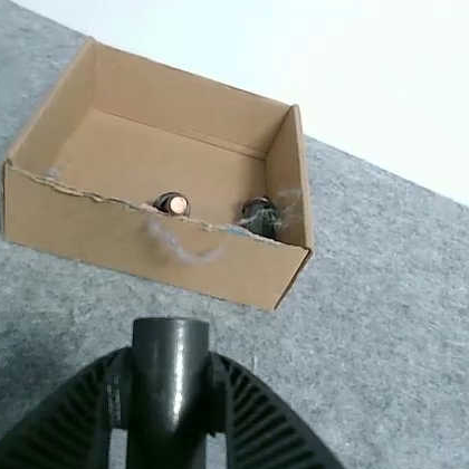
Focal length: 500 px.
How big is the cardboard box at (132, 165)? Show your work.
True size ≈ 14.9 cm
Endpoints: (22, 130), (311, 222)
Apparent size = √((311 − 22)² + (222 − 130)²) = 303 px
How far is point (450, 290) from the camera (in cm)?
34.0
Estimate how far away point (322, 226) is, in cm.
35.0
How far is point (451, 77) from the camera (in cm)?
38.2
